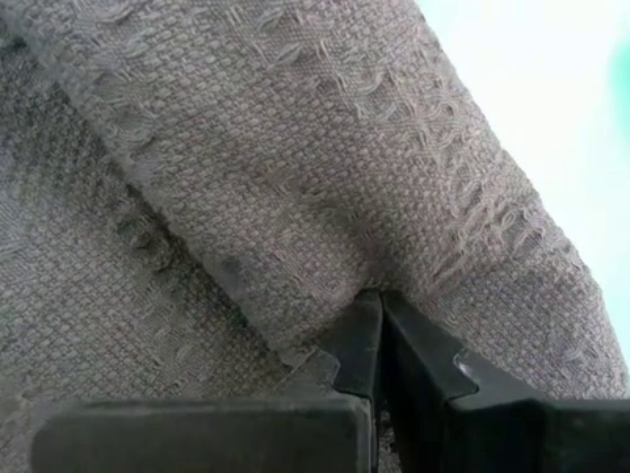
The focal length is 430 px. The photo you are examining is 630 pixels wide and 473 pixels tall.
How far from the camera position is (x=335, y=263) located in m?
0.104

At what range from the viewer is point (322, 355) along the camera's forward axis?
0.234ft

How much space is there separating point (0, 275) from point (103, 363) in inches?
1.23

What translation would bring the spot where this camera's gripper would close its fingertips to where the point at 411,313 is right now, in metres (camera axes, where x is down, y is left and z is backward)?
(-0.004, -0.005, 0.018)

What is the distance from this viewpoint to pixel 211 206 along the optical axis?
3.85 inches

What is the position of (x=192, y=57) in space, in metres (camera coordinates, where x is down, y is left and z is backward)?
(-0.038, 0.026, -0.092)

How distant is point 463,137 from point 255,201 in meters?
0.054

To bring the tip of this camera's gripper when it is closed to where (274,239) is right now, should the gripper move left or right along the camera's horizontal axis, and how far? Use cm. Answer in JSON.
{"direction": "left", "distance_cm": 2.5}

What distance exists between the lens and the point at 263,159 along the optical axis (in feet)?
0.320

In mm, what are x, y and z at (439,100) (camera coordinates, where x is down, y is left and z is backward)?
(-34, -31, -104)

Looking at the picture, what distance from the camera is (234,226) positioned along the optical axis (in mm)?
98

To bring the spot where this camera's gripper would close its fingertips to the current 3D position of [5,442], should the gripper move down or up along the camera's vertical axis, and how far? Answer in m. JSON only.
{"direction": "down", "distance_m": 0.028}

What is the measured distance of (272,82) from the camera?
0.309ft

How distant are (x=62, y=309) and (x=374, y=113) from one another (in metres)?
0.088

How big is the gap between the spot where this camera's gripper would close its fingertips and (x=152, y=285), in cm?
5.8

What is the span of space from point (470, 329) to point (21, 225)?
114 mm

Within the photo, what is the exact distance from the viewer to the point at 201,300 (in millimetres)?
113

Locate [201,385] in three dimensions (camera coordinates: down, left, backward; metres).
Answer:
(0.039, 0.029, -0.111)

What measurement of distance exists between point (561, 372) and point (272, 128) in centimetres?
9.4

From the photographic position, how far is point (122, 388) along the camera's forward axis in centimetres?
10.8

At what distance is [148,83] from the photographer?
9.2cm

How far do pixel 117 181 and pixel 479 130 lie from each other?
93 mm
